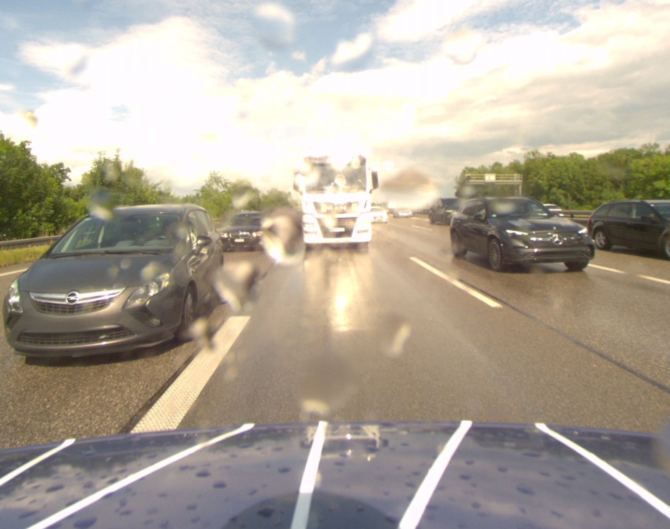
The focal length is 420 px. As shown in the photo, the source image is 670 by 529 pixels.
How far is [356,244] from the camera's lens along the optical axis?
1484 cm

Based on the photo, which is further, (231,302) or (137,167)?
(137,167)

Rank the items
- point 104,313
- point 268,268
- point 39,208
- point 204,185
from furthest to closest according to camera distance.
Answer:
point 204,185 → point 39,208 → point 268,268 → point 104,313

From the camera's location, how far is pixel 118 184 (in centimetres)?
2779

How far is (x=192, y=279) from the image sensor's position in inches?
211

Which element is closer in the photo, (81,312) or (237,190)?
(81,312)

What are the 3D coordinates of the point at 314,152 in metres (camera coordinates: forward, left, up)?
(15.82, 0.79, 4.33)

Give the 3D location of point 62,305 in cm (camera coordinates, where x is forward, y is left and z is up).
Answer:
(401, 258, -38)

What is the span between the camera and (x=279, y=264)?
40.7 ft

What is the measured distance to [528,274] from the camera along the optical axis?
9.51 metres

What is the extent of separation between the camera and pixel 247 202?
76.6 meters

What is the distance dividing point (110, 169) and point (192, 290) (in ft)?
87.8

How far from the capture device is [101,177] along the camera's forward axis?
1072 inches

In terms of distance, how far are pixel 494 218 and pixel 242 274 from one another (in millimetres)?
7367

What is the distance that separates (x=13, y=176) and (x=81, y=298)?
62.2 ft

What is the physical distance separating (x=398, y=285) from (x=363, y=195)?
6.47 metres

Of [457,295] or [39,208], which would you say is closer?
[457,295]

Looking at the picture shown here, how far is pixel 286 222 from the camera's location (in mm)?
32237

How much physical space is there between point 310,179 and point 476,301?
34.8 feet

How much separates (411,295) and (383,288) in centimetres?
74

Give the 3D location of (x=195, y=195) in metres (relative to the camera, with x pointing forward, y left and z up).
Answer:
(50.61, 17.16, 8.45)

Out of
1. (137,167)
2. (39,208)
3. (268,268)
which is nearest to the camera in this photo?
(268,268)

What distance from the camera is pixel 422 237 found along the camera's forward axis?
2042 cm
